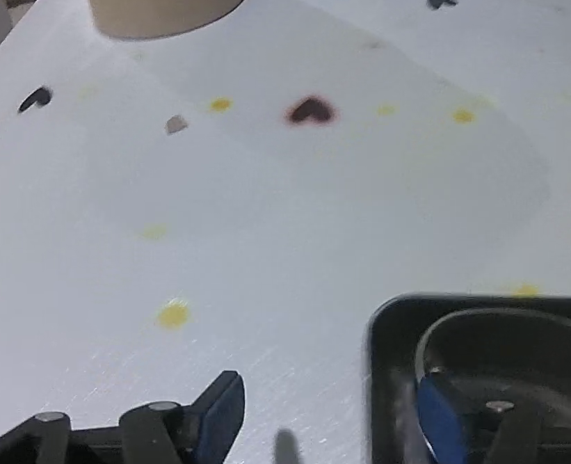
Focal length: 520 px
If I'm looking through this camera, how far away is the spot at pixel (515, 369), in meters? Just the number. 0.196
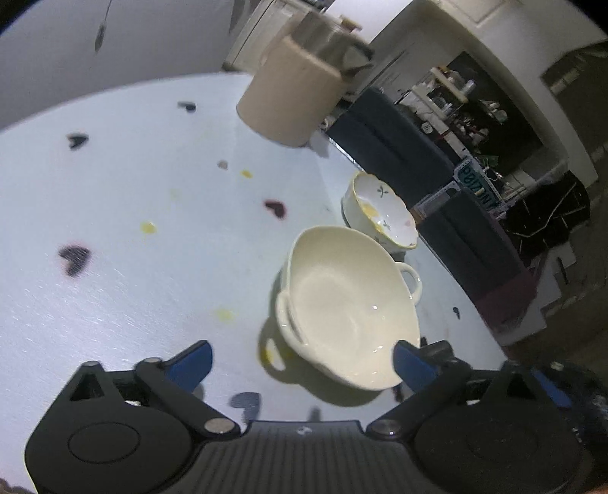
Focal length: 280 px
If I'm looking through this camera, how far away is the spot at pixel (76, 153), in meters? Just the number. 0.225
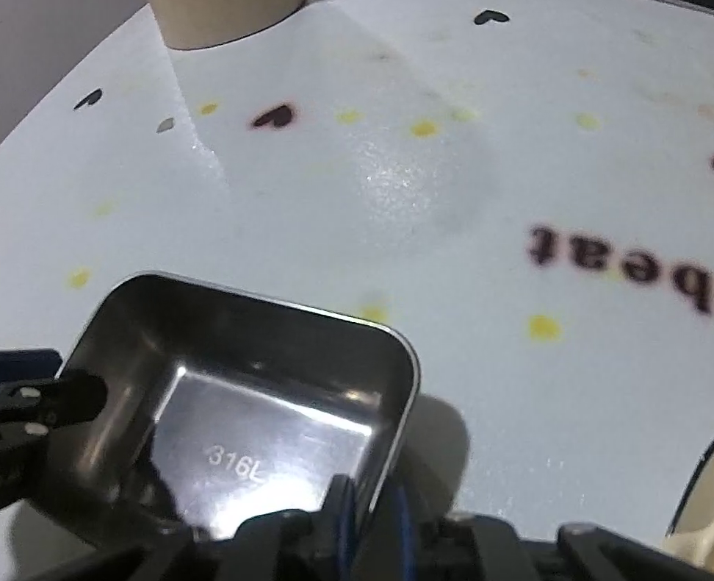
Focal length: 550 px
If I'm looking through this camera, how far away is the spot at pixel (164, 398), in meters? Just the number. 0.213
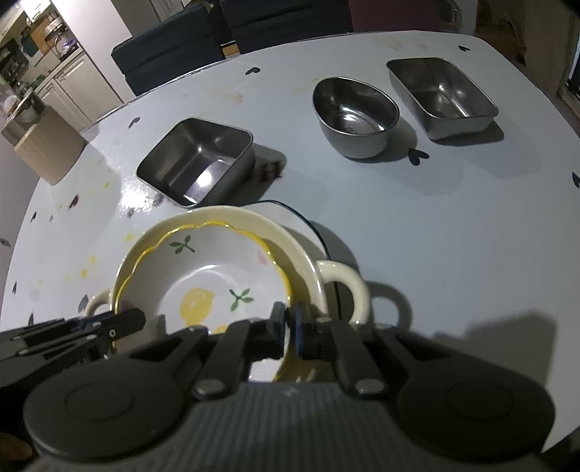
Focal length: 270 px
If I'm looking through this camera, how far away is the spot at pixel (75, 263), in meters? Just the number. 0.365
